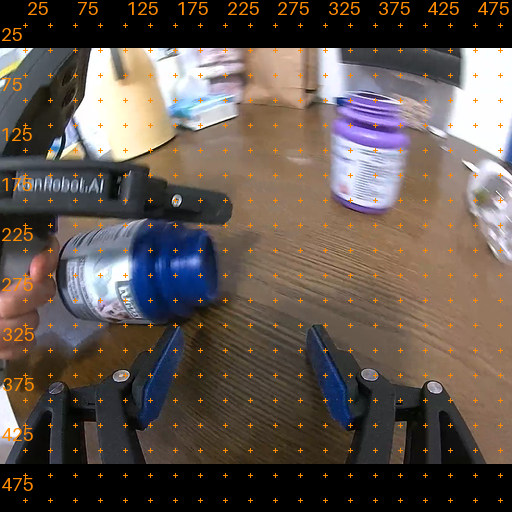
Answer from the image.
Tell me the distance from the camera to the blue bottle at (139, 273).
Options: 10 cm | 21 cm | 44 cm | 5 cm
10 cm
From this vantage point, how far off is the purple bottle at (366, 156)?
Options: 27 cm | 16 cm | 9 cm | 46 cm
16 cm
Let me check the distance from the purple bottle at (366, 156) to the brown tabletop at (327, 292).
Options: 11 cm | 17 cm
11 cm
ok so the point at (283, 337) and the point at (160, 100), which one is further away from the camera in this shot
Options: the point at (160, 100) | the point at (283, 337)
the point at (160, 100)
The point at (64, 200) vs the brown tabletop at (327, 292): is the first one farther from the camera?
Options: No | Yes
No
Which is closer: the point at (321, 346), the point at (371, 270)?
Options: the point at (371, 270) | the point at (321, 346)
the point at (321, 346)
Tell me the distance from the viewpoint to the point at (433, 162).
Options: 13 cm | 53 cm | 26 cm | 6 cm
26 cm
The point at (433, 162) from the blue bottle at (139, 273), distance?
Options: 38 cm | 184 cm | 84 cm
38 cm
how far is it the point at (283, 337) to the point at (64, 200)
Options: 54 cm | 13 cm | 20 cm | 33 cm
13 cm
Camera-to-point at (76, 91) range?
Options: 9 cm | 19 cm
9 cm
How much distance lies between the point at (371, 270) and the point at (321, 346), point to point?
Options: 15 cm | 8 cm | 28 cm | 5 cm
8 cm
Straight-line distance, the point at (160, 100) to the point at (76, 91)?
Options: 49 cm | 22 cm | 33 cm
33 cm
